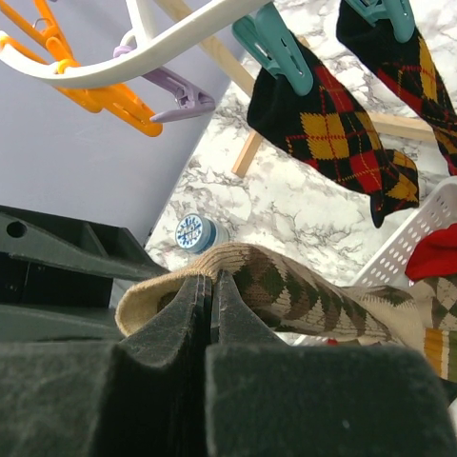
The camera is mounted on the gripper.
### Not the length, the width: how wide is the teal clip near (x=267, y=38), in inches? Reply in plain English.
The real-world width of the teal clip near (x=267, y=38) is close to 0.9 inches.

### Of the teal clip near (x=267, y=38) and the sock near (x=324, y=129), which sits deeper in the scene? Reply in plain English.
Depth comparison of the teal clip near (x=267, y=38) and the sock near (x=324, y=129): the farther is the sock.

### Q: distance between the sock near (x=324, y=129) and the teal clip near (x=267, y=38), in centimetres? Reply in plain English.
From the sock near (x=324, y=129) to the teal clip near (x=267, y=38) it is 7.6 centimetres.

